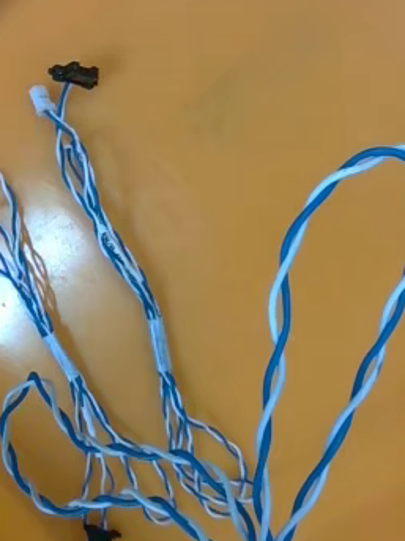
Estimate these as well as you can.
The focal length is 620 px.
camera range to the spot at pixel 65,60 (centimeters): 21.1
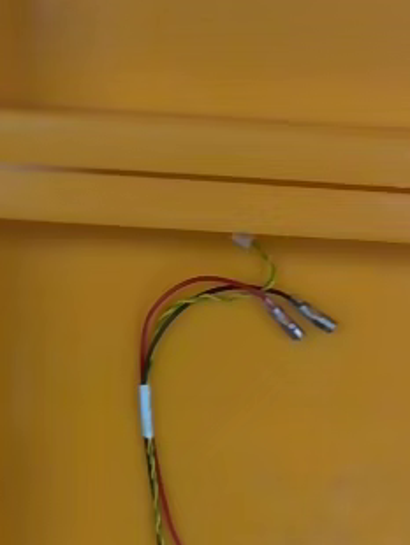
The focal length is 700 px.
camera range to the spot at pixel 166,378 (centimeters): 29.2
